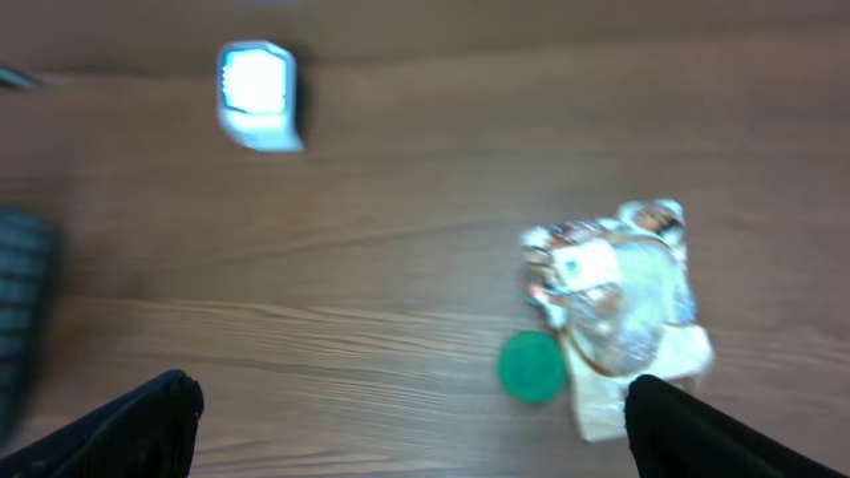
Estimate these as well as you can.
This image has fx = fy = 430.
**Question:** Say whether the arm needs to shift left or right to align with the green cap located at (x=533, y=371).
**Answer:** Right

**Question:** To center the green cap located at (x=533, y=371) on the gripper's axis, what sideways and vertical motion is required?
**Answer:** Right 103 millimeters, down 210 millimeters

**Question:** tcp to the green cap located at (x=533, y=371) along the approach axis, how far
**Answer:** About 244 millimeters

